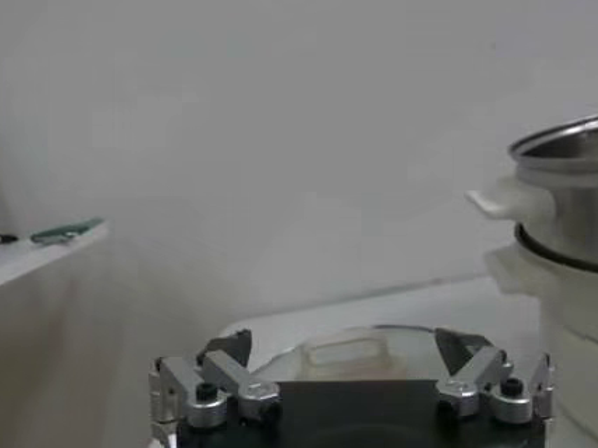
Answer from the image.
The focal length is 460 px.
- measured depth of pixel (203,130): 70.3 cm
- pixel (303,59) distance from viewpoint: 65.6 cm
- dist pixel (303,59) to pixel (203,130): 18.2 cm
- nearest pick (pixel (467,0), pixel (537,251)): pixel (537,251)
- est. distance pixel (467,0) to pixel (406,234): 33.2 cm
- pixel (115,241) range from camera: 76.9 cm
- pixel (576,270)/pixel (406,234) farther from lens: pixel (406,234)
